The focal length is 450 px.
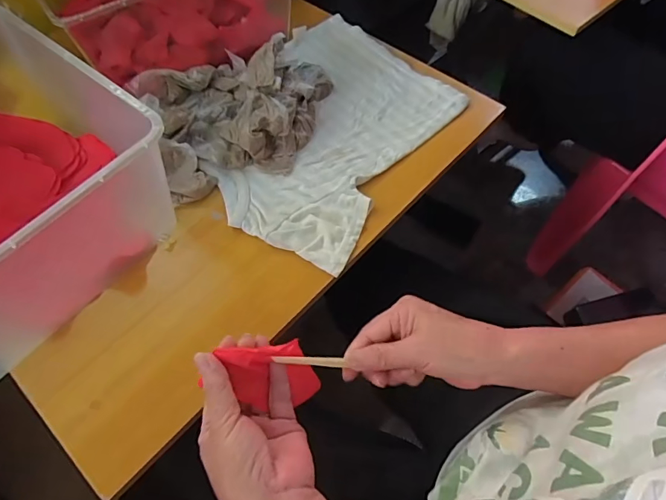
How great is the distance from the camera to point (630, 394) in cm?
23.8

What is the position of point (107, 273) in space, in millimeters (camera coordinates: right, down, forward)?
(-239, 25, 477)

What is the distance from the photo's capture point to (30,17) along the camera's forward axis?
2.019ft

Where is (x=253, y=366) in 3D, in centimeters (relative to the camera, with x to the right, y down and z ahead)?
(-6.2, 9.0, 34.9)

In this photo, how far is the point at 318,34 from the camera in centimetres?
64.7

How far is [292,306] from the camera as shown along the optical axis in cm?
45.0

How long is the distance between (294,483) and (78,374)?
24.4 cm

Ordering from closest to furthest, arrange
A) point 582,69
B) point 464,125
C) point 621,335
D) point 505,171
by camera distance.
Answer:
point 621,335 → point 464,125 → point 582,69 → point 505,171

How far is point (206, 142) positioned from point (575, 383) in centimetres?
45.4

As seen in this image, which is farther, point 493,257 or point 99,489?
point 493,257

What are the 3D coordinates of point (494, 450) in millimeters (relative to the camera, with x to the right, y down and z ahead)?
(119, 148, 332)

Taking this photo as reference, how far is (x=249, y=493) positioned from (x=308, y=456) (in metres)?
0.054

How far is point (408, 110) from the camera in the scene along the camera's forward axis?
1.874 feet

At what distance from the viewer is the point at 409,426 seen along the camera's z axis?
556 mm

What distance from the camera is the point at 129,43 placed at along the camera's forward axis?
1.913 ft

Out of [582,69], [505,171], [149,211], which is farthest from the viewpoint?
[505,171]

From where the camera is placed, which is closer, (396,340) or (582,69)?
(396,340)

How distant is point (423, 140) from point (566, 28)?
0.271 m

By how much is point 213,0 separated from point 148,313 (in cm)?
45.4

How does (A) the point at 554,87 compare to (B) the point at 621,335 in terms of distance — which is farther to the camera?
(A) the point at 554,87

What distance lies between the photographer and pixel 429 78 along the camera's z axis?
592 millimetres

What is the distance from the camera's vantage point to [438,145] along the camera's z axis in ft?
1.785

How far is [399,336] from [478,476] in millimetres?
115
